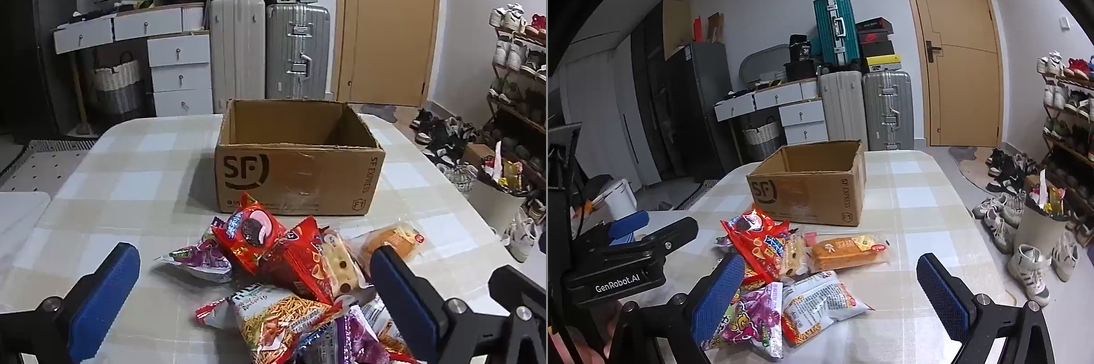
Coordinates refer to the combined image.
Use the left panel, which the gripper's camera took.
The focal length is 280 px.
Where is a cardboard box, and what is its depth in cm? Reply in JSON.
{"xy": [299, 172], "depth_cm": 31.9}
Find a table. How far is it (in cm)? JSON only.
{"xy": [118, 190], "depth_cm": 40.7}
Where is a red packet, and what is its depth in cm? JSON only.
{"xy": [251, 239], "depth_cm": 24.6}
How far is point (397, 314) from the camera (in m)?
0.07
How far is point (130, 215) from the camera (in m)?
0.36
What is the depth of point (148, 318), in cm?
22.9
